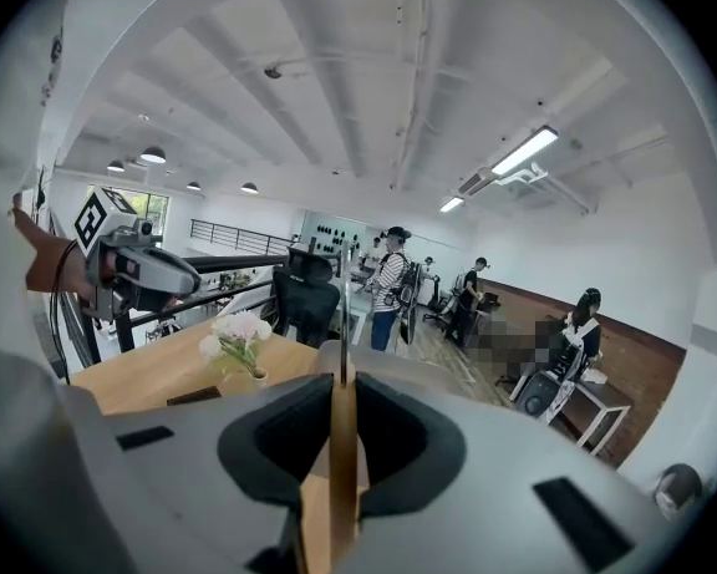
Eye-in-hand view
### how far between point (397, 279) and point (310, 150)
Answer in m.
4.906

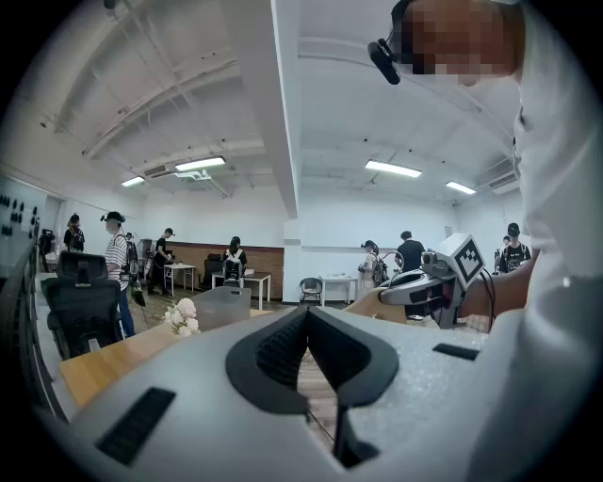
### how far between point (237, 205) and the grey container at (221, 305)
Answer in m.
3.614

